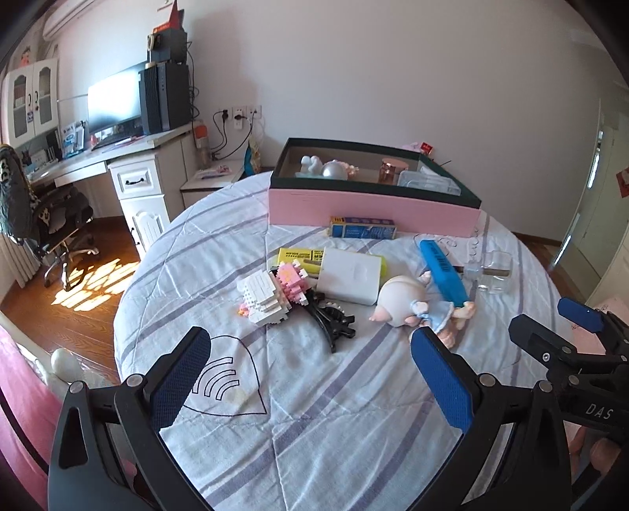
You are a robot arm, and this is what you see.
viewer distance to point [443, 133] = 1259 mm.
viewer distance to point [130, 388] = 55 mm.
viewer distance to point [156, 179] = 874 mm.
viewer distance to point [330, 307] = 178 mm.
viewer distance to point [164, 201] = 946 mm.
viewer distance to point [190, 348] = 86 mm.
depth reading for point [390, 336] = 171 mm.
3D dist point [156, 179] to point [164, 201] = 110 mm.
